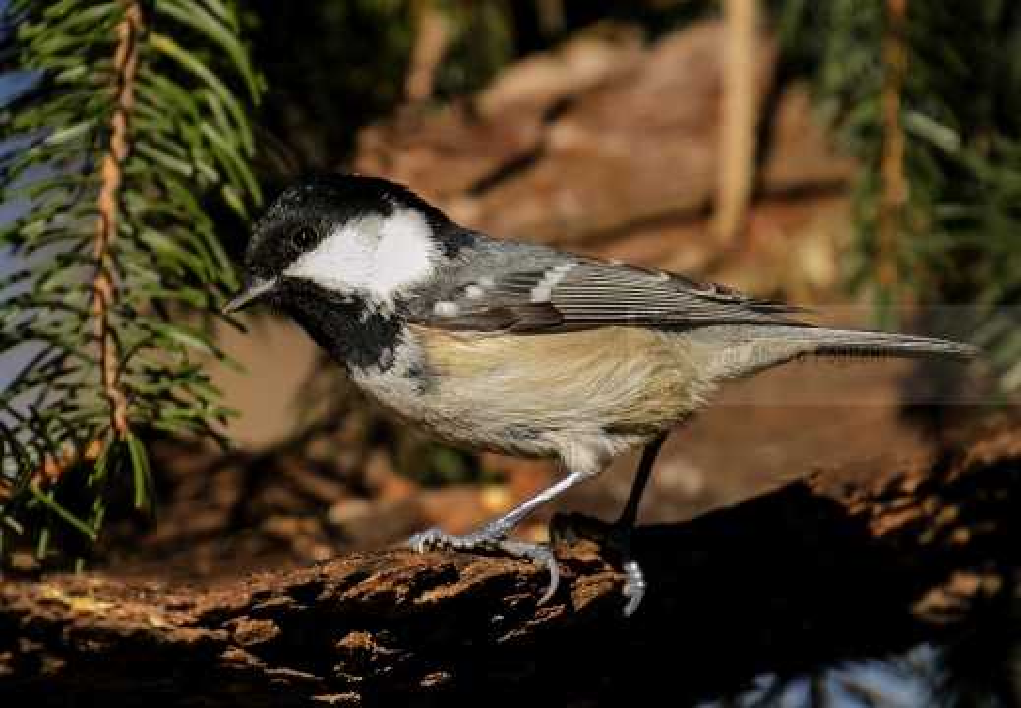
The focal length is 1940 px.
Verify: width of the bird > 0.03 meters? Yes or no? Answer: Yes
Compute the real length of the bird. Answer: 0.104 meters
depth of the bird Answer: 0.279 meters
